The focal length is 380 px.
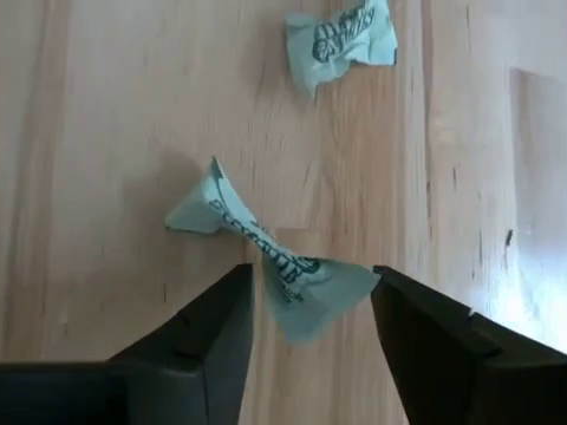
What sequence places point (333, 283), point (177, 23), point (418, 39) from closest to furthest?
point (333, 283) → point (177, 23) → point (418, 39)

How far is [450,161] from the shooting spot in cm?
15.4

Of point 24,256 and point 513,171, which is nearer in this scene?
point 24,256

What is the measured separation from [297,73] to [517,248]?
0.386 feet

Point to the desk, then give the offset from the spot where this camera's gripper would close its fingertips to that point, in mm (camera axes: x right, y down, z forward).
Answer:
(15,177), offset (-83, -28, -6)

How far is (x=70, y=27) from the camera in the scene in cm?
11.1

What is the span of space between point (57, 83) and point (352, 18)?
0.10 metres

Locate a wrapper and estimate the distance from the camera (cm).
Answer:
(274, 255), 10.4 cm

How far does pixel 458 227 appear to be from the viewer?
0.499 feet

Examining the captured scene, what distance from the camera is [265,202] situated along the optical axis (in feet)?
0.41

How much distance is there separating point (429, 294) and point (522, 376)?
0.04 m

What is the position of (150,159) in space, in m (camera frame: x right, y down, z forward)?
(-0.040, -0.016, 0.115)

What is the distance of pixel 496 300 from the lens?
15.5 centimetres

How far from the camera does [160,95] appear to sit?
4.65 inches

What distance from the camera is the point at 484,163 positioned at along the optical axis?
0.16 metres

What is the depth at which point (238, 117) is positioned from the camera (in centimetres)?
12.6

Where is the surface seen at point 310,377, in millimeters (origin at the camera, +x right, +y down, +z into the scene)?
(9, 54, 125)

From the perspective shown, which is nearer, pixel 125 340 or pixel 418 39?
pixel 125 340

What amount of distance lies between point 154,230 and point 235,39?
69 millimetres
